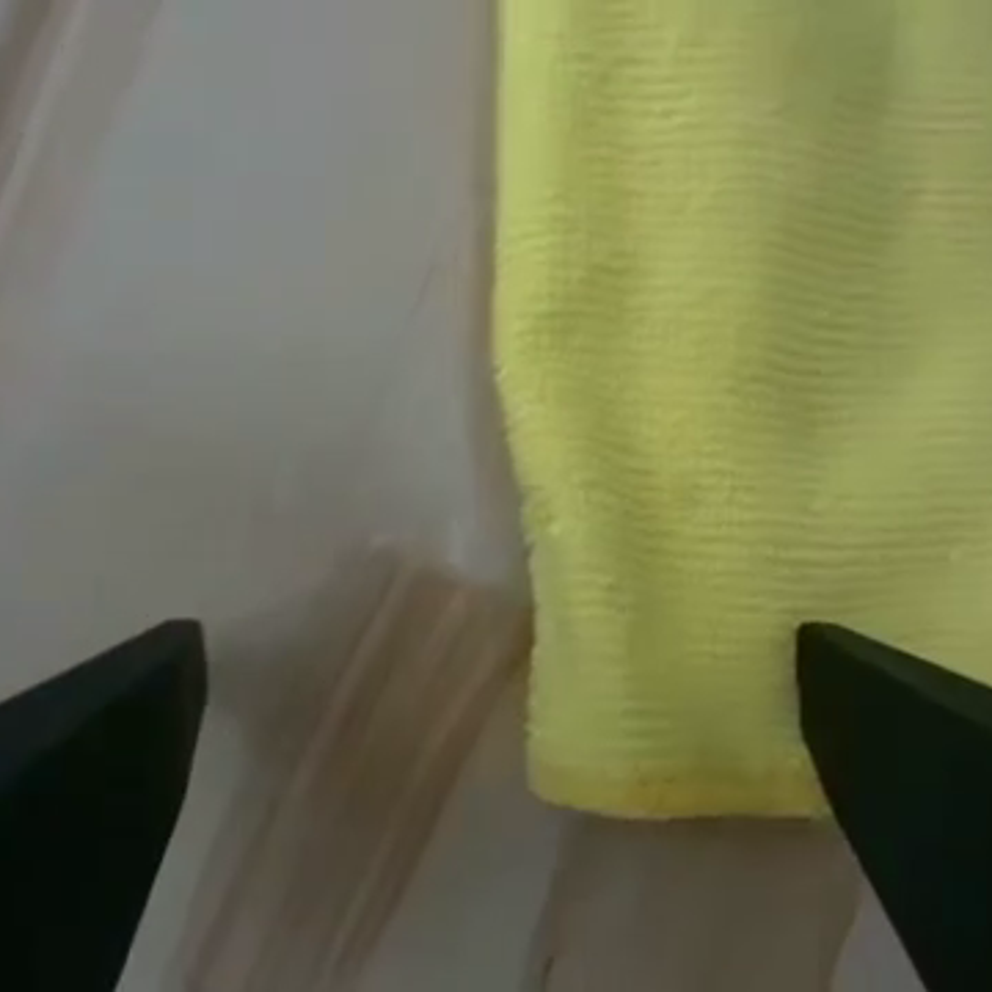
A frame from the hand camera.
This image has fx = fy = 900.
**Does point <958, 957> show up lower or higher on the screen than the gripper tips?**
Lower.

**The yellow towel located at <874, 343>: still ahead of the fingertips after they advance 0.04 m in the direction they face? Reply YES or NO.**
NO.

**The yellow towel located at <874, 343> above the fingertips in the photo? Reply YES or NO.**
YES.

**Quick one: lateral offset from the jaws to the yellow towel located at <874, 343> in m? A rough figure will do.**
0.05 m to the right.

